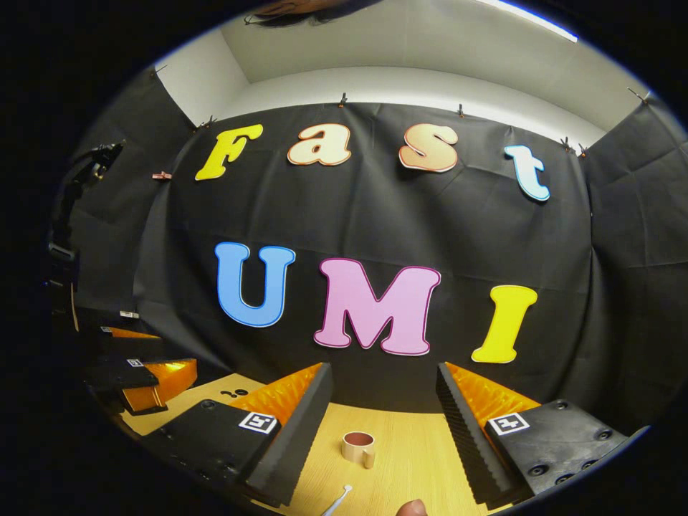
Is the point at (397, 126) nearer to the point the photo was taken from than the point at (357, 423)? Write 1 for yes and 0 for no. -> 0
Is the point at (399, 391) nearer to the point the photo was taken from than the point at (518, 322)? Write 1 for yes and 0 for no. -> 0
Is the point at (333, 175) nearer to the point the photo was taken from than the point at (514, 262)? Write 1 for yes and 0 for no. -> 0
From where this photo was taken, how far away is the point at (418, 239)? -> It's 65.6 centimeters away.
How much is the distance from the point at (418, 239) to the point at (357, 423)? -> approx 72.6 centimeters
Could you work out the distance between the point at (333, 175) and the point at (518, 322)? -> roughly 82.0 centimeters
